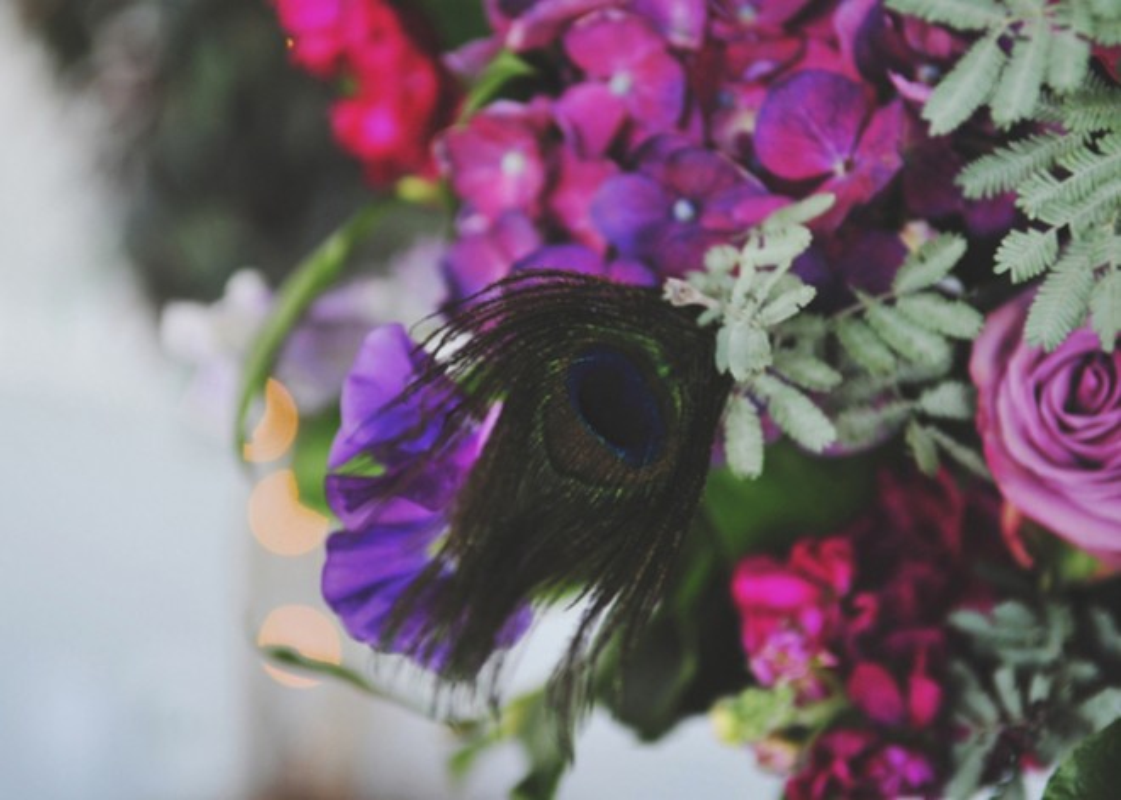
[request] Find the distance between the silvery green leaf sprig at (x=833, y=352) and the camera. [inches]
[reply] 17.6 inches
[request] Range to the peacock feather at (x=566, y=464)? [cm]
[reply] 39.3 centimeters
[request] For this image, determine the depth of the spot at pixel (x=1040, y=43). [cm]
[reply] 40.6 centimeters
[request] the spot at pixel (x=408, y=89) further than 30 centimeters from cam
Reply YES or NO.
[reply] YES
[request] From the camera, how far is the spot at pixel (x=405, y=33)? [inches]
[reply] 23.1 inches
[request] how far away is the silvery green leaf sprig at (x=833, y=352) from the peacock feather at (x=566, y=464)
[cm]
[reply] 8.2 centimeters
